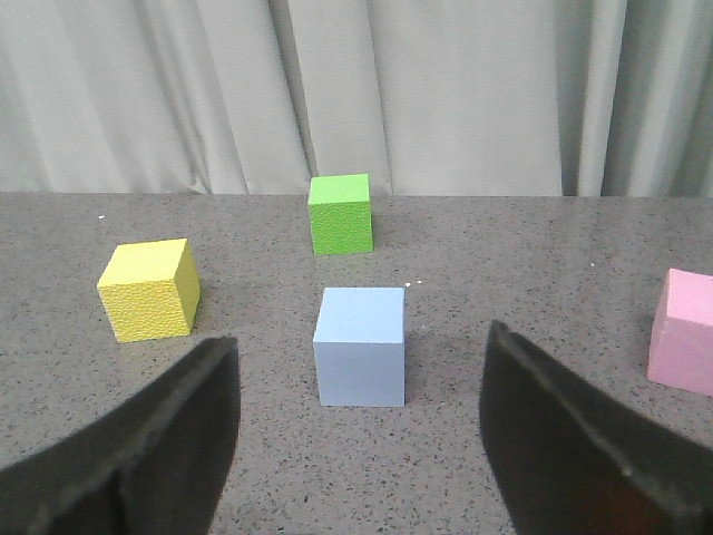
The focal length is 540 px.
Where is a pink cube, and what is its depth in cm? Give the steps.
Pixel: (685, 347)
Edges: (680, 270), (680, 388)
Size in the image = 388 - 270 = 118 px
Actual size: about 8.2 cm
Distance from the camera = focal length * actual size / size in the image = 540 * 8.2 / 118 = 37.5 cm
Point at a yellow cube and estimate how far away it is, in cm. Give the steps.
Pixel: (150, 290)
Edges: (99, 296), (200, 285)
Size in the image = sqrt((200 - 99)^2 + (296 - 285)^2) = 102 px
Actual size: about 8.7 cm
Distance from the camera = focal length * actual size / size in the image = 540 * 8.7 / 102 = 46.1 cm
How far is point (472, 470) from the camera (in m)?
0.340
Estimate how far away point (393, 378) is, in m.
0.372
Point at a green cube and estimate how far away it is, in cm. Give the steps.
Pixel: (340, 214)
Edges: (337, 176), (342, 253)
Size in the image = sqrt((342 - 337)^2 + (253 - 176)^2) = 77 px
Actual size: about 8.0 cm
Distance from the camera = focal length * actual size / size in the image = 540 * 8.0 / 77 = 56.1 cm
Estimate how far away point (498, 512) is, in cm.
31.6
